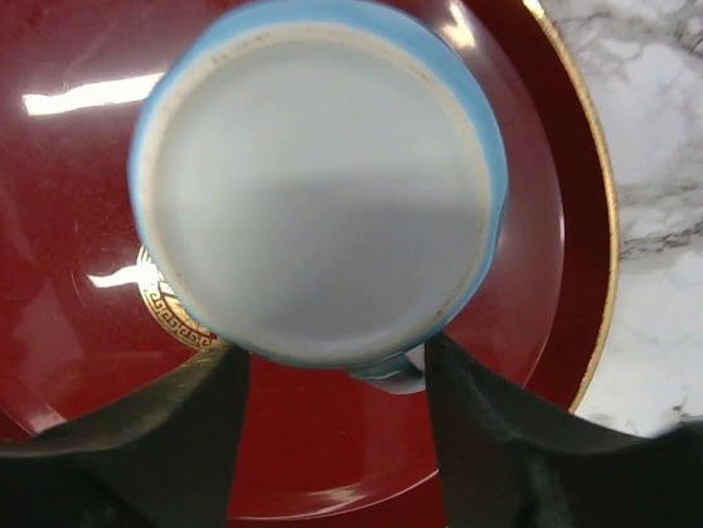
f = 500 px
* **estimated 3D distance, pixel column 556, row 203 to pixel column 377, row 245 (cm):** 11.1
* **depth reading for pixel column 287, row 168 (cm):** 9.7
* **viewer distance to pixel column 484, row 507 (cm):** 7.8
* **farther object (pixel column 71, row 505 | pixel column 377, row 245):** pixel column 377, row 245
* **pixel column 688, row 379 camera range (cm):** 21.4
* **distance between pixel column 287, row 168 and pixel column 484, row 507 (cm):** 6.9
